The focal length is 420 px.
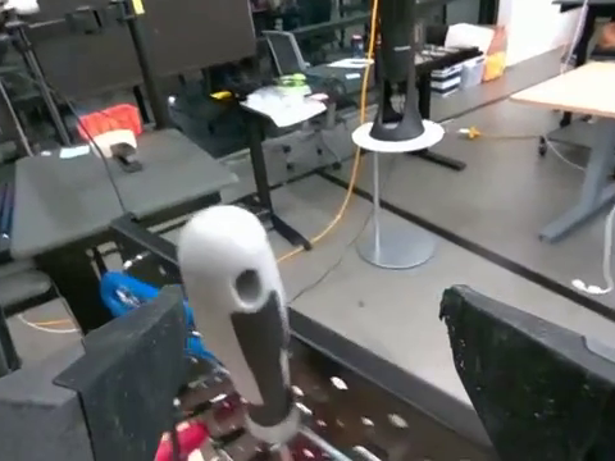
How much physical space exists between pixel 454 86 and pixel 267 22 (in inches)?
79.62

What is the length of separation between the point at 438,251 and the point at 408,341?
64.6cm

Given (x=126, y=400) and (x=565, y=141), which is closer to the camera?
(x=126, y=400)

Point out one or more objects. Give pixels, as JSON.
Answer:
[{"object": "pale-capped dark handle", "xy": [238, 301]}]

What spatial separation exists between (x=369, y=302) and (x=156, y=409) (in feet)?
6.286

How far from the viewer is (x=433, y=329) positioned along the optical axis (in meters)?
1.774

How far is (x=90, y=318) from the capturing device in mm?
835

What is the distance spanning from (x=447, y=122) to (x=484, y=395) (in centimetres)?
390.9

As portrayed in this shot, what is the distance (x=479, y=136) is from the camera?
3.351 m

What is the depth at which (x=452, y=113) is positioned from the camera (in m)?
3.823

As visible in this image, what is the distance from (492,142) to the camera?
10.550ft

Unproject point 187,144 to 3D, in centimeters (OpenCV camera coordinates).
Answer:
(-32.4, -23.3, 109.5)

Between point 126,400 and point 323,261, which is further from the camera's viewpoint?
point 323,261

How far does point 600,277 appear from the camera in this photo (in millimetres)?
1912

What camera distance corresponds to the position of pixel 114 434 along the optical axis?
0.066 metres

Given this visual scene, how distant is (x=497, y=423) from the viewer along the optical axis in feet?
0.279

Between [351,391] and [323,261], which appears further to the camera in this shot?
[323,261]

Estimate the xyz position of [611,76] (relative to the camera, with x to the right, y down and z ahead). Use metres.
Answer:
(1.428, -0.728, 2.045)
